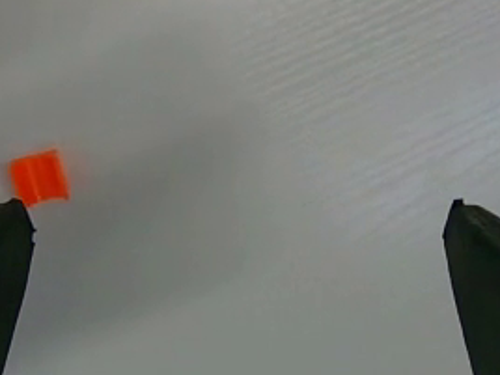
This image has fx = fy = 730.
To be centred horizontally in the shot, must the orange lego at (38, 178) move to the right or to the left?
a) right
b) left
a

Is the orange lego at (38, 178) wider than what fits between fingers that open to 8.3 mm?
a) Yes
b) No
a

